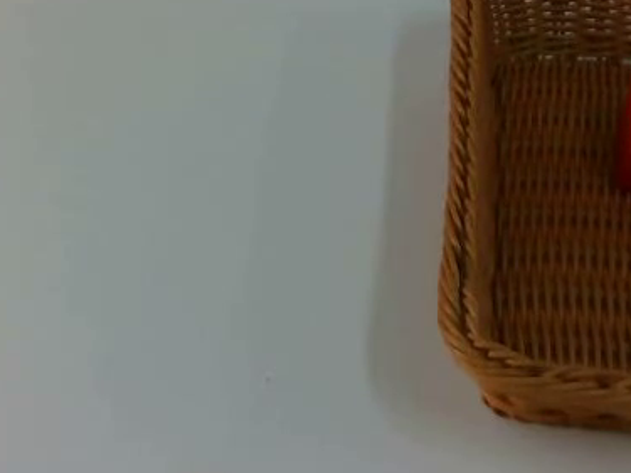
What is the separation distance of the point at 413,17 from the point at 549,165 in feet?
0.513

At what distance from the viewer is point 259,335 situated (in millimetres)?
489

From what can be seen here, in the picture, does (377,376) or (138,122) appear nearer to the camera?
(377,376)

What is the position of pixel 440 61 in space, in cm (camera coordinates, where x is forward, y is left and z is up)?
(62.9, -7.4, 10.5)

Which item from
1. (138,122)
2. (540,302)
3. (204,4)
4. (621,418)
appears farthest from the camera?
(204,4)

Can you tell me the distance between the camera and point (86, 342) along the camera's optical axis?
483 mm

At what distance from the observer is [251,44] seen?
2.089ft

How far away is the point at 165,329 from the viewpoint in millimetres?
490

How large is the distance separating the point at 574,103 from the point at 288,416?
0.253 meters

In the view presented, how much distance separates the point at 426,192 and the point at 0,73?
265 mm

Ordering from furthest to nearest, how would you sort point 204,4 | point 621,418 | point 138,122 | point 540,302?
point 204,4 → point 138,122 → point 540,302 → point 621,418

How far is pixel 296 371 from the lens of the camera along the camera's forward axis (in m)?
0.476

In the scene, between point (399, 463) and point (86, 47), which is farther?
point (86, 47)

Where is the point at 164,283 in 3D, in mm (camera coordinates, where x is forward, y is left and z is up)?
(509, 75, -23)

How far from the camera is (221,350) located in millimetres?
483

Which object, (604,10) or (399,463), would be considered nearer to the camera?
(399,463)

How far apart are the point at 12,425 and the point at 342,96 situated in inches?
10.68

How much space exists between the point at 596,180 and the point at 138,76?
26.7 cm

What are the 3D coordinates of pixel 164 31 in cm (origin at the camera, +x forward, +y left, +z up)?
(64.4, 9.4, 12.8)

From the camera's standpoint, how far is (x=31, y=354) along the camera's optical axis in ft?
1.567

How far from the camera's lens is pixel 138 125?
0.585m

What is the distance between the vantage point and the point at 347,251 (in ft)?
1.723

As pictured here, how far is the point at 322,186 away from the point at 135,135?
0.112m
